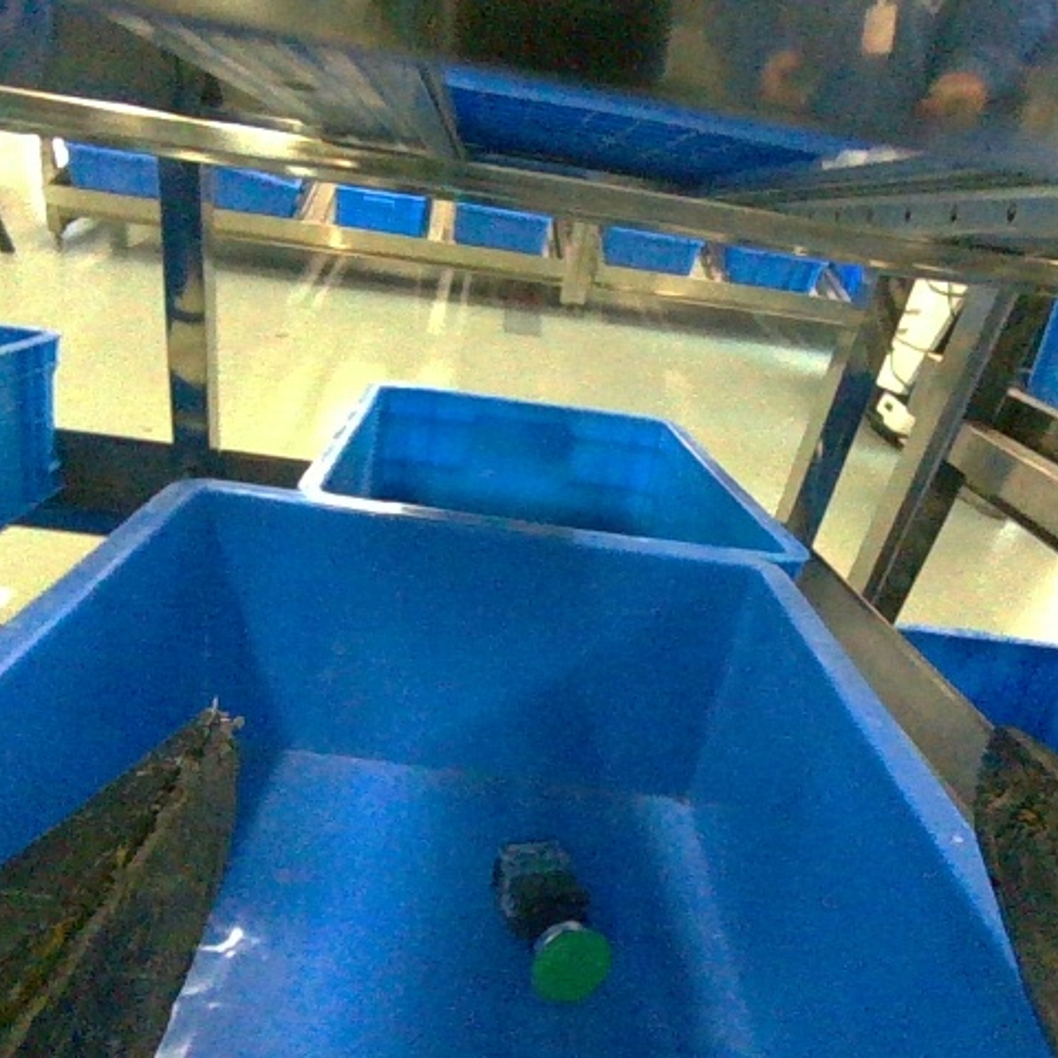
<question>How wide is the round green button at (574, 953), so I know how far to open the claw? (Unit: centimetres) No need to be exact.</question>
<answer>That'd be about 4 cm.</answer>
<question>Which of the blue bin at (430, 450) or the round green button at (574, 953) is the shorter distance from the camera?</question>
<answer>The round green button is nearer.</answer>
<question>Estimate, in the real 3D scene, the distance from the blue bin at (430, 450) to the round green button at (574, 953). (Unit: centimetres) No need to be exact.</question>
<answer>Around 62 cm.</answer>
